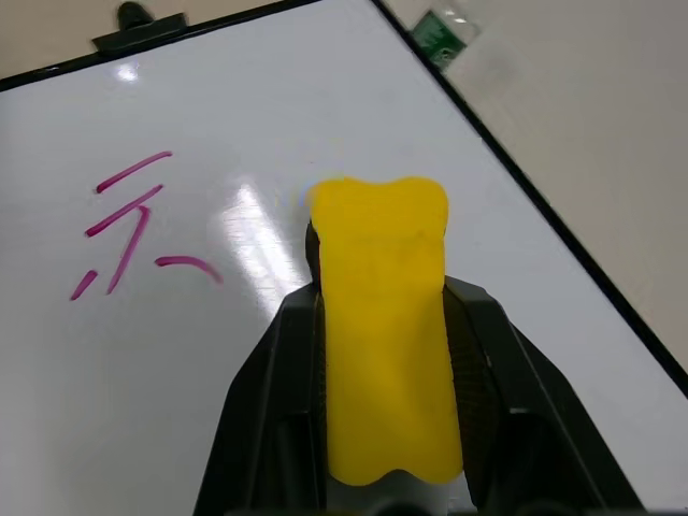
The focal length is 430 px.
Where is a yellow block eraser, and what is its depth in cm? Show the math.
Position in the image: (384, 344)
Edge pixels: (378, 183), (394, 470)
Apparent span = √((394 − 378)² + (470 − 183)²) = 287 px
True span ≈ 6.1 cm
Depth = focal length × true span ÷ apparent span = 430 × 6.1 ÷ 287 = 9.1 cm
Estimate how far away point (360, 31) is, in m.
0.14
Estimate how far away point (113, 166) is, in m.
0.12
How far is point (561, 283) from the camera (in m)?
0.11
